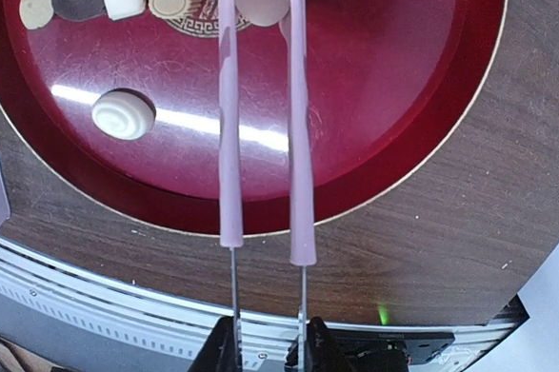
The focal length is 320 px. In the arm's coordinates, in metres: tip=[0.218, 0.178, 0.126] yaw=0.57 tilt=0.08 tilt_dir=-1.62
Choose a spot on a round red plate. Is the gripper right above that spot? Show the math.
Round red plate: pixel (406, 7)
Spot straight below the gripper: (278, 158)
Error right in the picture ≈ 0.070 m
Error up in the picture ≈ 0.092 m
Picture right, in the arm's axes = (cos(yaw), sin(yaw)) = (cos(0.57), sin(0.57)) = (0.842, 0.540)
Picture up, in the arm's axes = (-sin(yaw), cos(yaw)) = (-0.540, 0.842)
Move = error right × picture right + error up × picture up = 0.070 × (0.842, 0.540) + 0.092 × (-0.540, 0.842) = (0.009, 0.115) m
New position = tip + move = (0.218, 0.178) + (0.009, 0.115) = (0.227, 0.293) m
Distance to move = √(0.009² + 0.115²) = 0.115 m
Lined up (within 0.02 m)? 0.115 ≥ 0.02, so no
